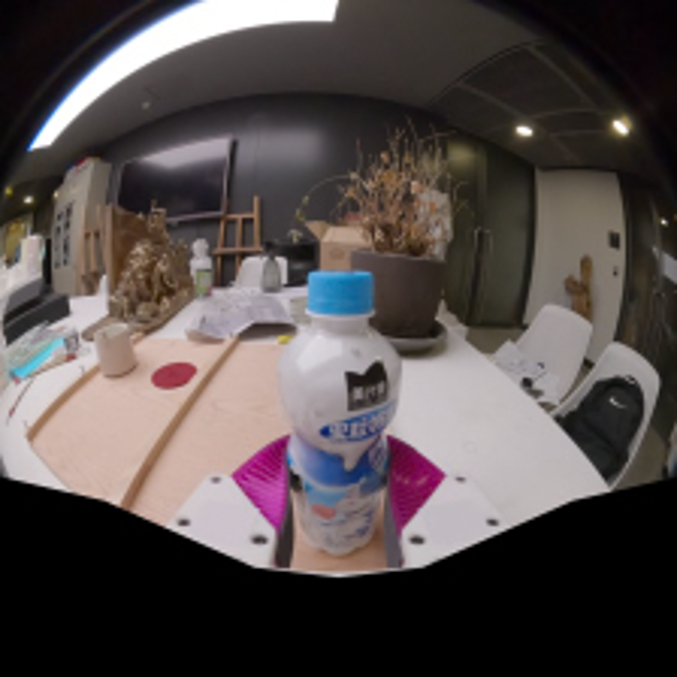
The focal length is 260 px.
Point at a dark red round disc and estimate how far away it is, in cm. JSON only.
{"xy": [173, 376], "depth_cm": 39.1}
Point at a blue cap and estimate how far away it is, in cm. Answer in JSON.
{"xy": [333, 291], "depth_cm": 9.2}
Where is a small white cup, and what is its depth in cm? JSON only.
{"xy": [122, 358], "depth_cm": 35.9}
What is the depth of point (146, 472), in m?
0.194
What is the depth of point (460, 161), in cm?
245.0
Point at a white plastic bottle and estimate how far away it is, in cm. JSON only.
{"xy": [340, 379], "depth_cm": 9.0}
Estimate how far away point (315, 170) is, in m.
2.221
